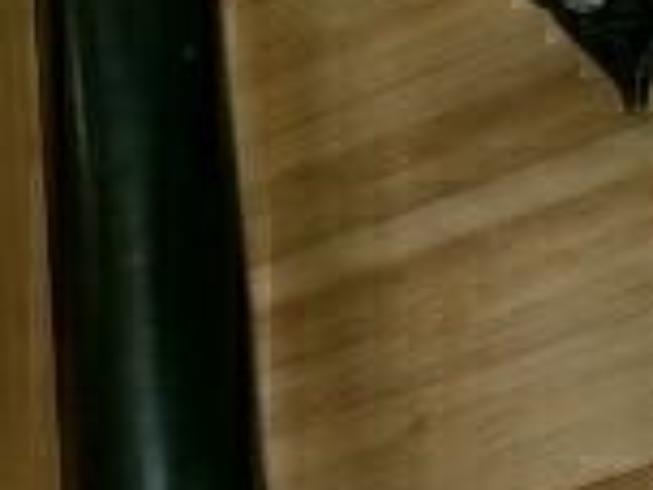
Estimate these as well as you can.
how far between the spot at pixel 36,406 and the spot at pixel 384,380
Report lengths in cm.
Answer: 5.7 cm
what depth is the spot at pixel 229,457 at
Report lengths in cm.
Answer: 14.6 cm
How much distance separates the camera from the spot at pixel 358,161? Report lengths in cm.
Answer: 22.9 cm
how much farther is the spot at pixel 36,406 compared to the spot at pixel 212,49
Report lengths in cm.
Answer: 5.5 cm
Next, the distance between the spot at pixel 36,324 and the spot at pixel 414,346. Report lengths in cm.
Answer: 6.3 cm
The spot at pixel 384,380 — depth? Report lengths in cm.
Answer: 21.8 cm
